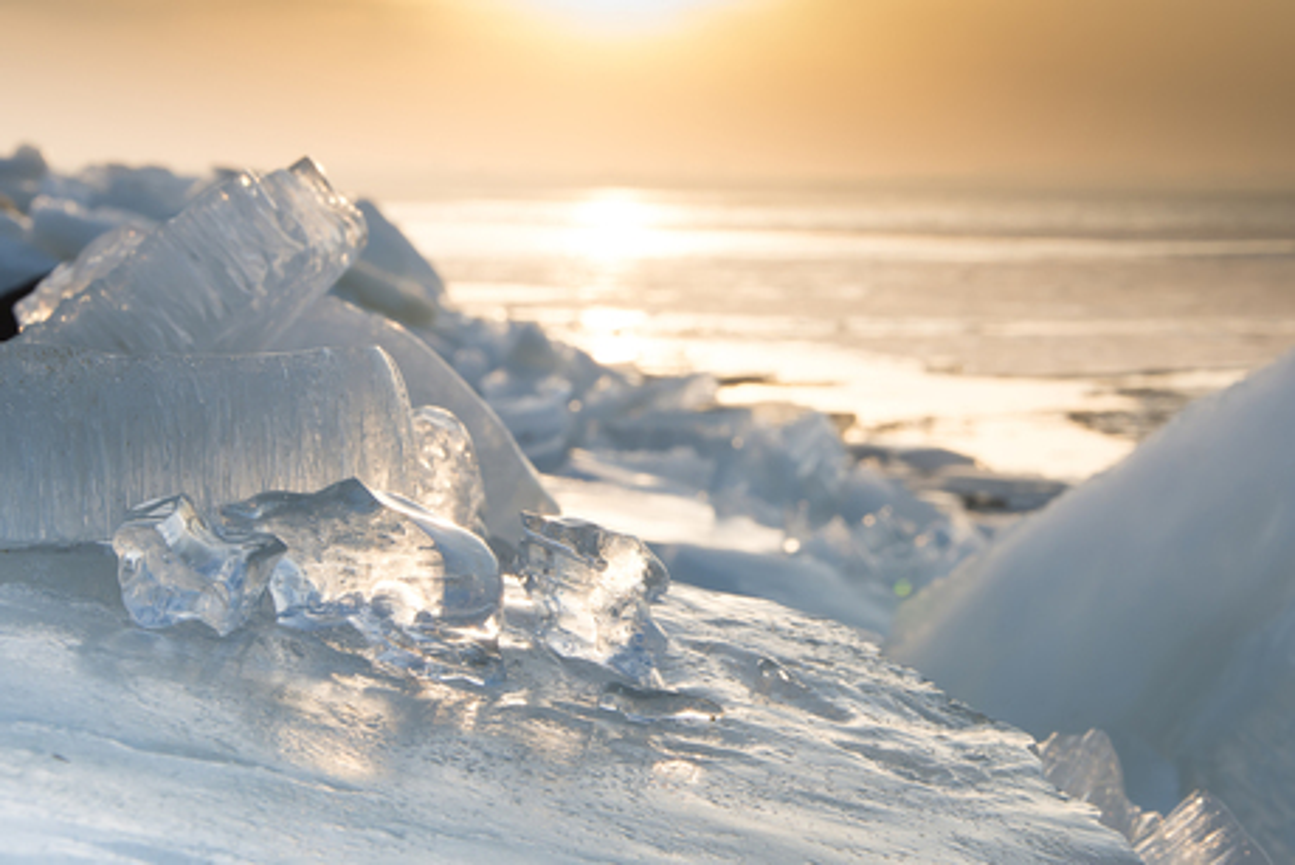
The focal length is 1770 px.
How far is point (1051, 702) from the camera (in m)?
1.831
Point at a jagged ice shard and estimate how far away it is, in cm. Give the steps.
Pixel: (218, 271)
Edges: (26, 339), (356, 209)
Span in pixels = sqrt((356 - 26)^2 + (339 - 209)^2) = 355 px
True span ≈ 36.0 cm
Distance from the camera = focal length * true span / span in pixels = 1770 * 36.0 / 355 = 179.5 cm
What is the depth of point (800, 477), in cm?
218.8
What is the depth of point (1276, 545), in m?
1.819
